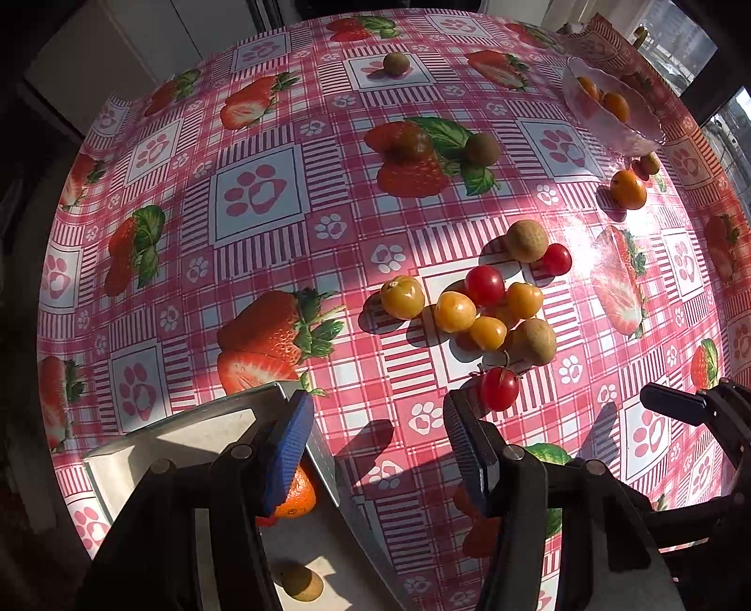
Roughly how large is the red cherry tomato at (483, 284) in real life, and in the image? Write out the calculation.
True size ~ 2.2 cm
Endpoints: (480, 265), (488, 305)
Size in pixels = sqrt((488 - 480)**2 + (305 - 265)**2) = 41 px
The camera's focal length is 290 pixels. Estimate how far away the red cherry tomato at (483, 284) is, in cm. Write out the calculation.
Distance = focal length * true size / size in pixels = 290 * 2.2 / 41 = 15.6 cm
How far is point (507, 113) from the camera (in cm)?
18.7
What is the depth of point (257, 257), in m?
0.171
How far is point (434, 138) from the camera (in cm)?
18.2
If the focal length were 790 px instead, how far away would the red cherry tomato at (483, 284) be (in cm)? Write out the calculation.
Distance = focal length * true size / size in pixels = 790 * 2.2 / 41 = 42.4 cm
